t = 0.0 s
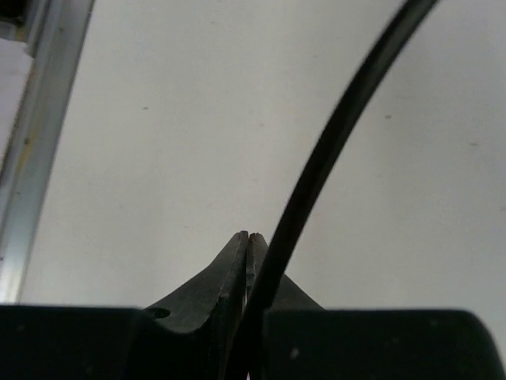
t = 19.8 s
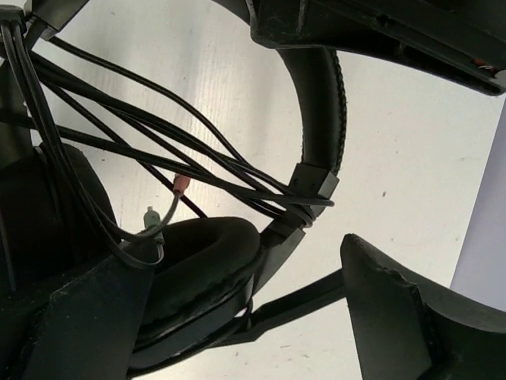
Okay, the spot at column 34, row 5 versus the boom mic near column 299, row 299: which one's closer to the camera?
the spot at column 34, row 5
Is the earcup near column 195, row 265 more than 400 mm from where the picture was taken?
no
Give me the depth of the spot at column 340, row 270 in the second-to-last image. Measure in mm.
415 mm
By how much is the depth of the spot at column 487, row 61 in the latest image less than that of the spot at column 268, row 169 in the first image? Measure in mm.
324 mm
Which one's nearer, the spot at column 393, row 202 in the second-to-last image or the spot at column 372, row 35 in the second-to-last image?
the spot at column 393, row 202 in the second-to-last image
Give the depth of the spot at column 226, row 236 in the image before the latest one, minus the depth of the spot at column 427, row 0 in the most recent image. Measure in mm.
300 mm
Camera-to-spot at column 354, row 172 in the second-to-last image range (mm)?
455 mm
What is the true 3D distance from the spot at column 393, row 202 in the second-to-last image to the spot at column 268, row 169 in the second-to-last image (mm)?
154 mm
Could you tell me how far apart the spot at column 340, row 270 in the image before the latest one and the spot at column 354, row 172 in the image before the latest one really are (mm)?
117 mm
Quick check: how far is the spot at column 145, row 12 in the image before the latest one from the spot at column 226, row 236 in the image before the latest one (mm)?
278 mm
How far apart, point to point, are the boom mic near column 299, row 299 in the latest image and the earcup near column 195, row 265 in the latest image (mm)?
55 mm
